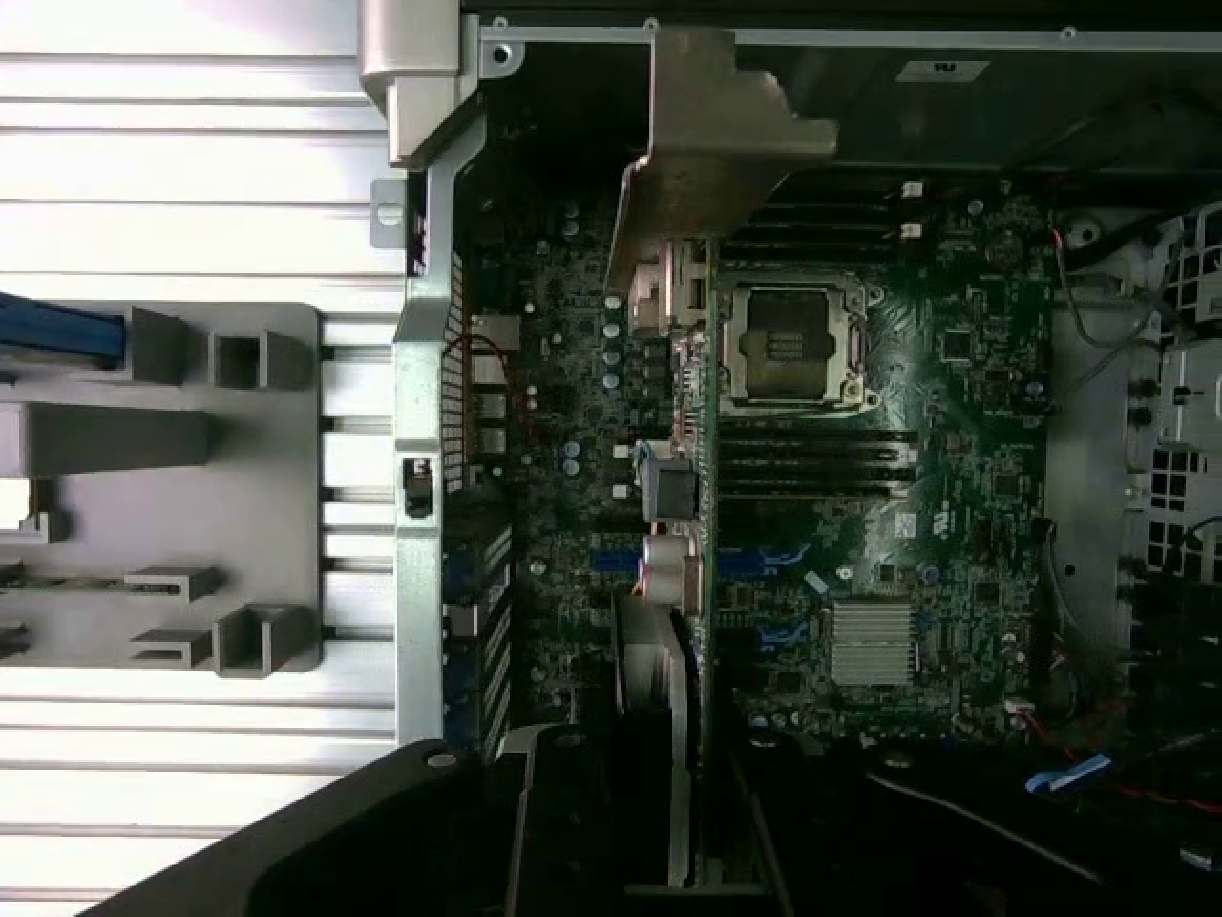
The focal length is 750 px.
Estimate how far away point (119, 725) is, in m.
0.435
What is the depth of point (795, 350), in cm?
39.6
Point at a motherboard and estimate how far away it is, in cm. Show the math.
Position in the image: (875, 549)
Opposite edges: (485, 467), (1043, 467)
Span in the image = 1043 − 485 = 558 px
Physical span ≈ 29.9 cm
Distance = focal length × physical span / span in the image = 750 × 29.9 / 558 = 40.2 cm
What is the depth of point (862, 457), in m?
0.399
